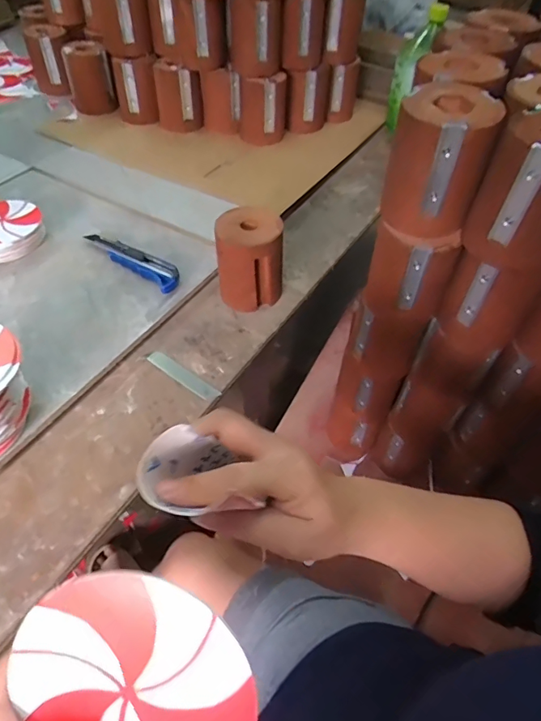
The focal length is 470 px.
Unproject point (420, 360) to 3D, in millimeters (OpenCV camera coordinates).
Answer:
(170, 0, 532)

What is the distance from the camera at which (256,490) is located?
23.4cm

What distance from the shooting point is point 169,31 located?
0.791 metres

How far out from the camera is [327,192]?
76.3 cm

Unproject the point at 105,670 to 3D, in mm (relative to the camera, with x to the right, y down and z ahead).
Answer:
(-66, 124, 187)

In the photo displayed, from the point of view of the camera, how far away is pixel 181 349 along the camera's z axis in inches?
21.49

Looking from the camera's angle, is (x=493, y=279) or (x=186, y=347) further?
(x=186, y=347)

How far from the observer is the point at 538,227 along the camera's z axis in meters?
0.373

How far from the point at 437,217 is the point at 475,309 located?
97mm

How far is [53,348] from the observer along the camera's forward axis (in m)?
0.515

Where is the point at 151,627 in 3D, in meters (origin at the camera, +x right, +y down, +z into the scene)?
(-0.047, 0.105, 0.184)

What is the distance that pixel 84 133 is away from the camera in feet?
2.787

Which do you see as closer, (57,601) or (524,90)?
(57,601)

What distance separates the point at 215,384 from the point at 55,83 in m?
0.780

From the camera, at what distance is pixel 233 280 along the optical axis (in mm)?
555

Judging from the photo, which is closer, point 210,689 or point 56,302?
point 210,689

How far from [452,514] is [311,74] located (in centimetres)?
76.8

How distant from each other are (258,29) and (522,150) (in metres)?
0.571

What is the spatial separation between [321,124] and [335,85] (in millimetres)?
67

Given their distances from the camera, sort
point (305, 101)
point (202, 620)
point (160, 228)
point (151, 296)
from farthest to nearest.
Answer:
point (305, 101) > point (160, 228) > point (151, 296) > point (202, 620)

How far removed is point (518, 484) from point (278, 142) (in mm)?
666

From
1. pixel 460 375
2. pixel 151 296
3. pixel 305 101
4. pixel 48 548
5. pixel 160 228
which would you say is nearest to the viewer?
pixel 48 548

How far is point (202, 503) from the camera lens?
222 millimetres
